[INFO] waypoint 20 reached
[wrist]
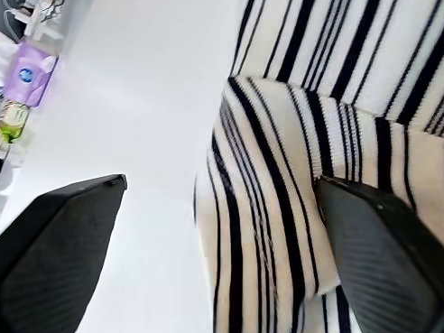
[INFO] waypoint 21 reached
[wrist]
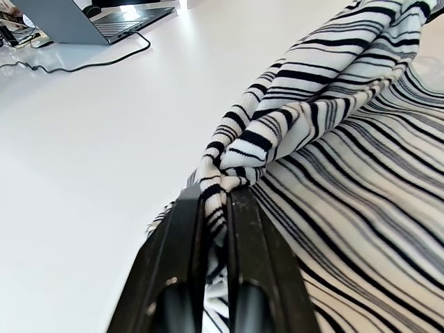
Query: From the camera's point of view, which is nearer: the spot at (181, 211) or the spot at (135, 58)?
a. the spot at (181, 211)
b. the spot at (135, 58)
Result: a
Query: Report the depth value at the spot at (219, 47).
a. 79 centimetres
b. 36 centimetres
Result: b
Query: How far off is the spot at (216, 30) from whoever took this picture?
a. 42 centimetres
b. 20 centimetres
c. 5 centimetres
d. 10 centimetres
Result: a
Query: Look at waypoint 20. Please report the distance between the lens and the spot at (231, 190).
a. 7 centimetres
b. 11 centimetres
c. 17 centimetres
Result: b
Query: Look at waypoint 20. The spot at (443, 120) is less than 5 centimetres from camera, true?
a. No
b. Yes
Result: a
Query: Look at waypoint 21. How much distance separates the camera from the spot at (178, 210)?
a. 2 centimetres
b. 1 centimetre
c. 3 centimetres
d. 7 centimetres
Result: d
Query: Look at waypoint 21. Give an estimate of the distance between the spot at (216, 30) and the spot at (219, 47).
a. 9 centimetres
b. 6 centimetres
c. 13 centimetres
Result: a
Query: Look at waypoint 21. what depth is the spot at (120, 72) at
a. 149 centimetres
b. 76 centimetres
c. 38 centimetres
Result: c
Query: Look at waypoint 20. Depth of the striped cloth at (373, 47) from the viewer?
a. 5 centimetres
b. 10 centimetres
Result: b
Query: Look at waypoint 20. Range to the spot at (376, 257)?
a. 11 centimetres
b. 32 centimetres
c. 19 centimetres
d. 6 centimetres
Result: d
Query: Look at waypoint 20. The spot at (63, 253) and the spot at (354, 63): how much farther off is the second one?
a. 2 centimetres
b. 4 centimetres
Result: b
